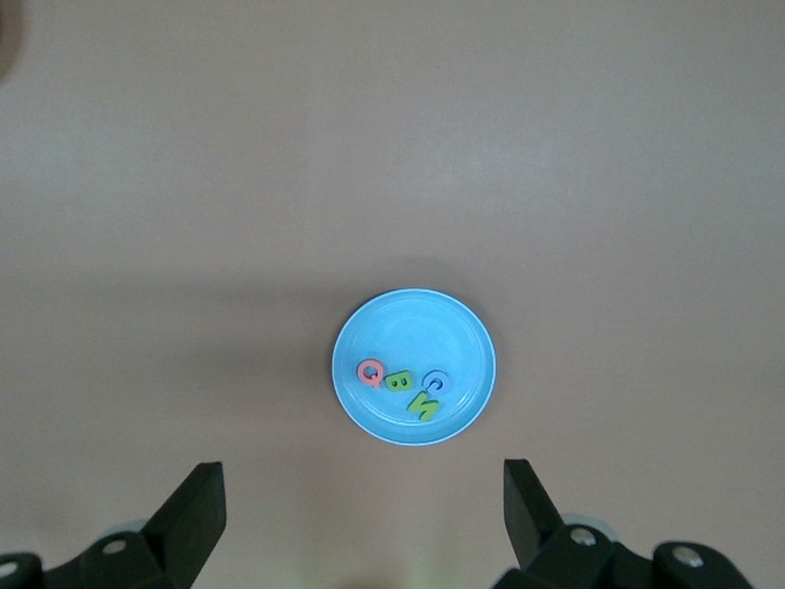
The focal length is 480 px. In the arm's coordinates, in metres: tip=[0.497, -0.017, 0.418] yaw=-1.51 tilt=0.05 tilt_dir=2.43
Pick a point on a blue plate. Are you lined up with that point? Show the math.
Blue plate: pixel (412, 356)
Spot straight below the gripper: (394, 295)
Error right in the picture ≈ 0.021 m
Error up in the picture ≈ -0.080 m
Picture right, in the arm's axes = (cos(yaw), sin(yaw)) = (cos(-1.51), sin(-1.51)) = (0.061, -0.998)
Picture up, in the arm's axes = (-sin(yaw), cos(yaw)) = (0.998, 0.061)
Move = error right × picture right + error up × picture up = 0.021 × (0.061, -0.998) + (-0.080) × (0.998, 0.061) = (-0.079, -0.026) m
Target = tip + move = (0.497, -0.017) + (-0.079, -0.026) = (0.418, -0.043) m
Length of the move = √((-0.079)² + (-0.026)²) = 0.083 m
Lined up (within 0.02 m)? 0.083 ≥ 0.02, so no
